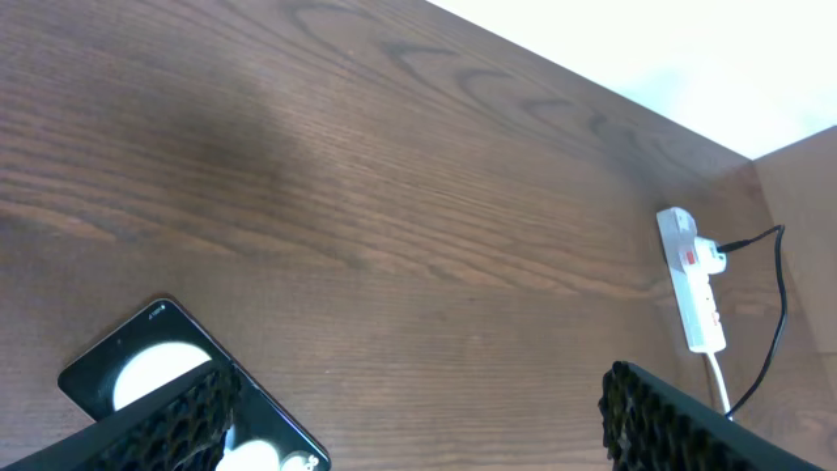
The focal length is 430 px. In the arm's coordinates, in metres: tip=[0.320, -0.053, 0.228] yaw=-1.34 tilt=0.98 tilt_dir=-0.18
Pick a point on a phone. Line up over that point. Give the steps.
Phone: at (141, 377)
Going straight down, the gripper lands at: (236, 407)
Gap right in the image ≈ -0.058 m
Gap up in the image ≈ 0.015 m
Image right, in the arm's axes = (cos(yaw), sin(yaw)) = (cos(-1.34), sin(-1.34)) = (0.229, -0.973)
Image up, in the arm's axes = (-sin(yaw), cos(yaw)) = (0.973, 0.229)
Move = gap right · image right + gap up · image up = -0.058 · (0.229, -0.973) + 0.015 · (0.973, 0.229) = (0.001, 0.060) m
New position = tip + move = (0.320, -0.053) + (0.001, 0.060) = (0.321, 0.007) m
Length of the move = √(0.001² + 0.060²) = 0.060 m
Lined up already (within 0.02 m)? 0.060 ≥ 0.02, so no
